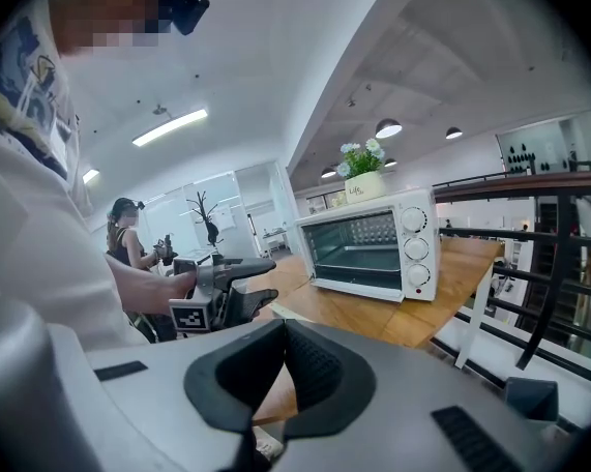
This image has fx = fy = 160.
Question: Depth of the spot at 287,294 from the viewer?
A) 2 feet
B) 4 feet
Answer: A

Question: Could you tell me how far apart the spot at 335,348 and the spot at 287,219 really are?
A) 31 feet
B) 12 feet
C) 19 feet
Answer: B

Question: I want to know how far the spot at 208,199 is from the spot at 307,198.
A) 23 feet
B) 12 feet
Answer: B

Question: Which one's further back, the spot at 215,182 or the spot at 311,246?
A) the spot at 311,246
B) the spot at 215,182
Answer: B

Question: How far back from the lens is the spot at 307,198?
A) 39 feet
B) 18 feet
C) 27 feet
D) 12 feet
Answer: B

